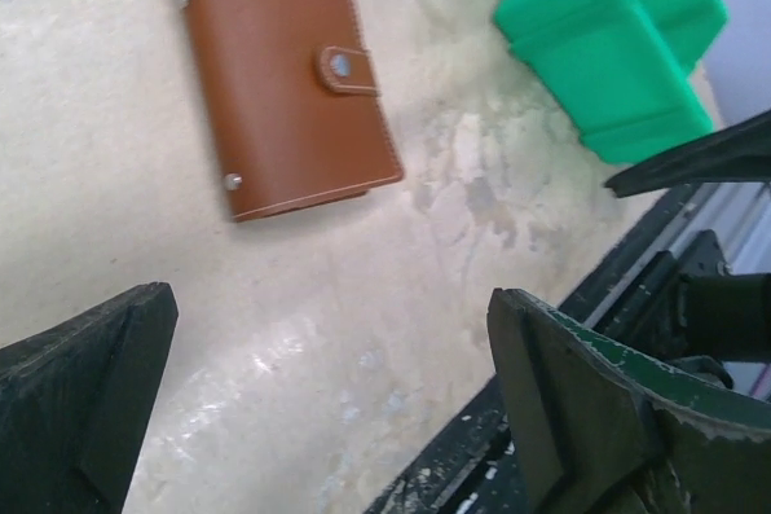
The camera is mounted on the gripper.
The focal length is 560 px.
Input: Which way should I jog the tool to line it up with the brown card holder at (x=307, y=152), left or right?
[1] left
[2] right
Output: [1]
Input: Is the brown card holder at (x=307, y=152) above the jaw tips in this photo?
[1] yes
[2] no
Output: [1]
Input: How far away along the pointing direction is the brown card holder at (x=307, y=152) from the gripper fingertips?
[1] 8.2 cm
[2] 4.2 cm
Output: [1]
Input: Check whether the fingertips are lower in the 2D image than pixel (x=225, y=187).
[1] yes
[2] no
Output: [1]
